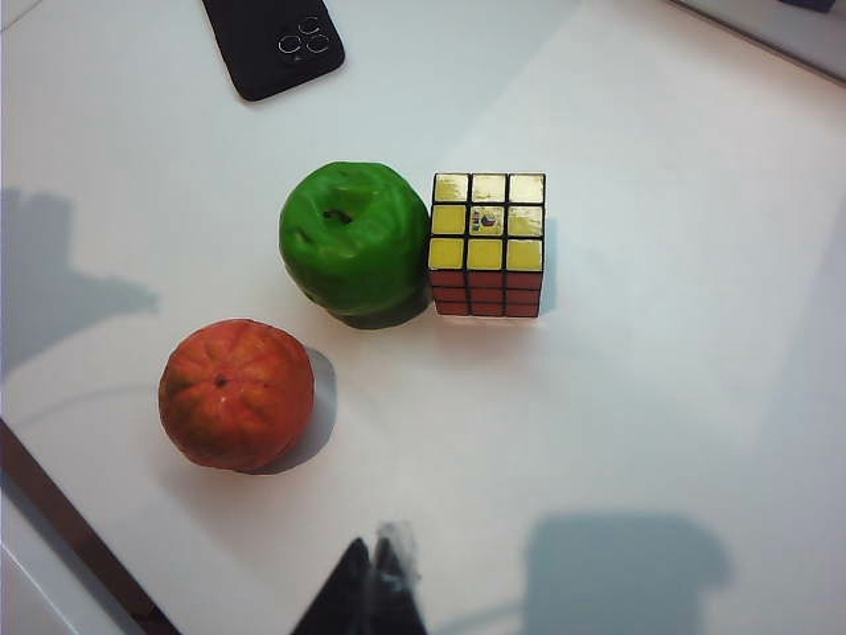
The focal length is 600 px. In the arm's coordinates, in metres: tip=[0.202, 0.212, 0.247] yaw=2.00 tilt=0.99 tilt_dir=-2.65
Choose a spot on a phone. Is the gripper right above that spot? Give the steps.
Phone: at (278, 45)
Going straight down, the gripper lands at: (461, 581)
Gap right in the image: about -0.125 m
Gap up in the image: about 0.339 m
Image right, in the arm's axes = (cos(yaw), sin(yaw)) = (cos(2.00), sin(2.00)) = (-0.416, 0.909)
Image up, in the arm's axes = (-sin(yaw), cos(yaw)) = (-0.909, -0.416)
Move = gap right * image right + gap up * image up = -0.125 * (-0.416, 0.909) + 0.339 * (-0.909, -0.416) = (-0.256, -0.255) m
Target = tip + move = (0.202, 0.212) + (-0.256, -0.255) = (-0.054, -0.043) m
Length of the move = sqrt((-0.256)^2 + (-0.255)^2) = 0.361 m
Lined up (within 0.02 m)? 0.361 >= 0.02, so no
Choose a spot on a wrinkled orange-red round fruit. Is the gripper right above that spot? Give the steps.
Wrinkled orange-red round fruit: at (235, 386)
Going straight down, the gripper lands at: (461, 581)
Gap right in the image: about -0.095 m
Gap up in the image: about 0.075 m
Image right, in the arm's axes = (cos(yaw), sin(yaw)) = (cos(2.00), sin(2.00)) = (-0.416, 0.909)
Image up, in the arm's axes = (-sin(yaw), cos(yaw)) = (-0.909, -0.416)
Move = gap right * image right + gap up * image up = -0.095 * (-0.416, 0.909) + 0.075 * (-0.909, -0.416) = (-0.029, -0.118) m
Target = tip + move = (0.202, 0.212) + (-0.029, -0.118) = (0.173, 0.094) m
Length of the move = sqrt((-0.029)^2 + (-0.118)^2) = 0.122 m
Lined up (within 0.02 m)? 0.122 >= 0.02, so no
